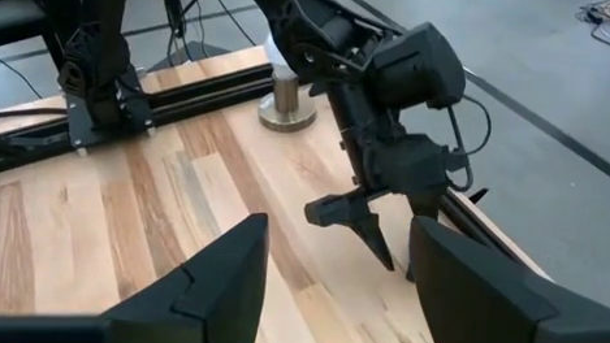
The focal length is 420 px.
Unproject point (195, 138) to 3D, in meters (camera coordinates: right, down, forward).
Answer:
(-0.175, -0.053, 0.674)

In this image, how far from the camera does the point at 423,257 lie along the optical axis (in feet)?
0.315

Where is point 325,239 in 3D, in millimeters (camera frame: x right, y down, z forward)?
(26, 84, 527)

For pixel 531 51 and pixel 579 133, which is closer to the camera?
pixel 579 133

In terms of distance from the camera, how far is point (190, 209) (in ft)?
1.859

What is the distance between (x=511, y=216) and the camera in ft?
5.473

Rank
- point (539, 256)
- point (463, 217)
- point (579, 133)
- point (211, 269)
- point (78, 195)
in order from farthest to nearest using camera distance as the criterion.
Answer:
point (579, 133) → point (539, 256) → point (78, 195) → point (463, 217) → point (211, 269)

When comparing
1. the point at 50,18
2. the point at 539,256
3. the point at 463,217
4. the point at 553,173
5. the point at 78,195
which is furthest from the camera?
the point at 553,173

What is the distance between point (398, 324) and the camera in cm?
44.6

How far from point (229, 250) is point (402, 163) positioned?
336 mm

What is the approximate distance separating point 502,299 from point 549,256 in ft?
5.633

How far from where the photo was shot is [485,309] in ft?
0.233

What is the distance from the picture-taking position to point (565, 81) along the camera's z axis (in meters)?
2.364

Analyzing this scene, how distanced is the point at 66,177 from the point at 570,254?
163.2cm

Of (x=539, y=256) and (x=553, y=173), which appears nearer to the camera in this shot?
(x=539, y=256)

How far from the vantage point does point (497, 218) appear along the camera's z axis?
1.657 m

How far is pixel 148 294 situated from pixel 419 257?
6.1cm

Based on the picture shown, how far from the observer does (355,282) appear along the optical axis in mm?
482

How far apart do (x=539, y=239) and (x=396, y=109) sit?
1431 millimetres

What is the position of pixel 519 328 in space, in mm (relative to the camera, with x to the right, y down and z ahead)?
(31, 23, 62)

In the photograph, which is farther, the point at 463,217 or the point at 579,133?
the point at 579,133

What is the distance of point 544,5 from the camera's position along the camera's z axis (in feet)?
10.092

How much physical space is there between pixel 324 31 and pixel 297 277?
0.272 metres
